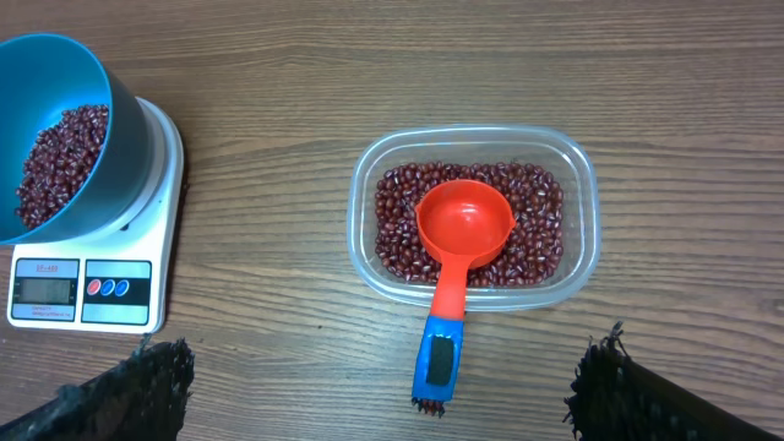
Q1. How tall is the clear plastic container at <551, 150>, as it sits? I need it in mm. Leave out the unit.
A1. 76

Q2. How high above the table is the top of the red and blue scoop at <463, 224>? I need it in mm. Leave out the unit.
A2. 97

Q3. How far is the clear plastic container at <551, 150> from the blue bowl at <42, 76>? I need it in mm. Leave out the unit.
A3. 425

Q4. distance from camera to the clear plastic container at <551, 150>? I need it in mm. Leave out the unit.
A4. 267

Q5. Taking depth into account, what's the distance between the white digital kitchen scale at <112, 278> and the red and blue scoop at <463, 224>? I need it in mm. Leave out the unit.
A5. 310

